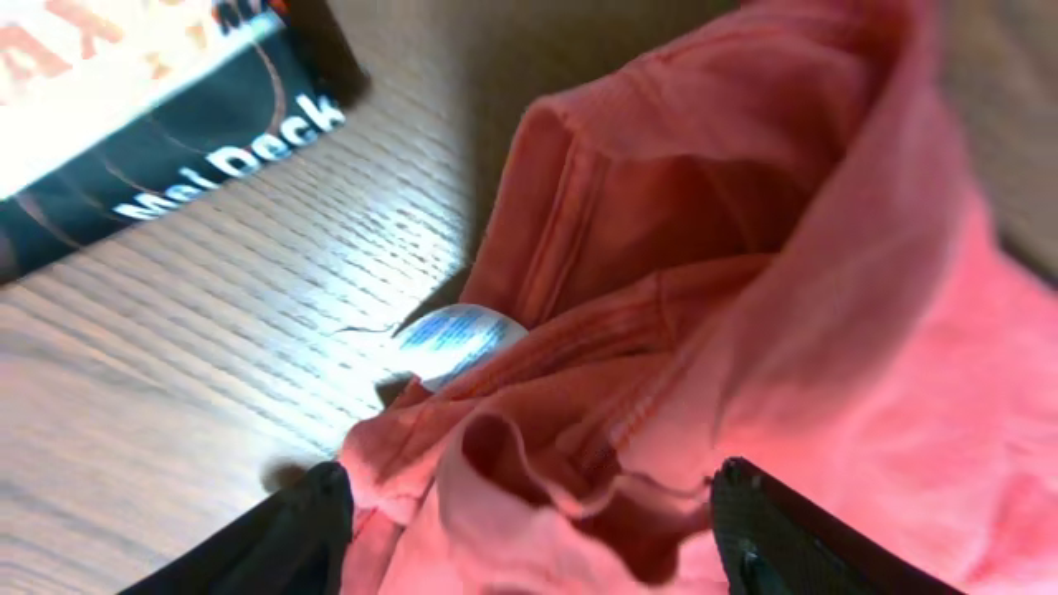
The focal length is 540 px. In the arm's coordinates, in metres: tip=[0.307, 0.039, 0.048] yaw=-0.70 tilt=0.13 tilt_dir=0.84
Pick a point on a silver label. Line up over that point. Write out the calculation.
Silver label: at (450, 337)
Spot straight below the gripper: (527, 459)
Gap right in the picture ≈ -0.022 m
Gap up in the picture ≈ 0.005 m
Picture right, in the arm's axes = (cos(yaw), sin(yaw)) = (cos(-0.70), sin(-0.70)) = (0.765, -0.644)
Picture up, in the arm's axes = (-sin(yaw), cos(yaw)) = (0.644, 0.765)
Move = gap right × picture right + gap up × picture up = -0.022 × (0.765, -0.644) + 0.005 × (0.644, 0.765) = (-0.014, 0.018) m
Target = tip + move = (0.307, 0.039) + (-0.014, 0.018) = (0.293, 0.057) m
Length of the move = √((-0.014)² + 0.018²) = 0.023 m
Lined up before moving (within 0.02 m)? 0.023 ≥ 0.02, so no
